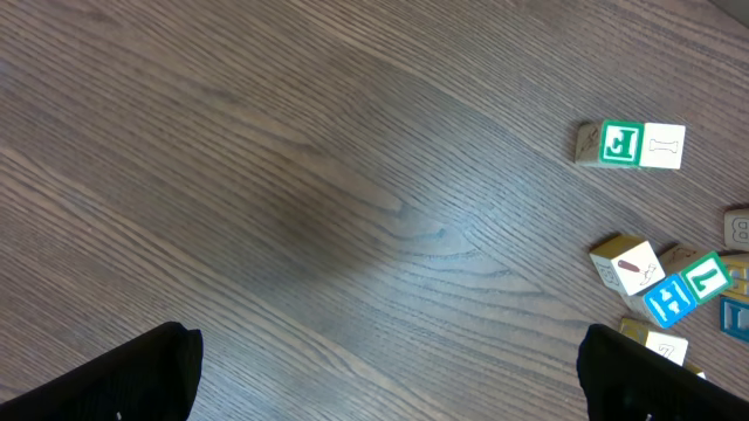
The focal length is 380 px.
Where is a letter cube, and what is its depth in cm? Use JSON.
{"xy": [625, 261], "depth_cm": 27.0}
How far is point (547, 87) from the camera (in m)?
0.293
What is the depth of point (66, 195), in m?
0.290
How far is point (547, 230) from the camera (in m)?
0.300
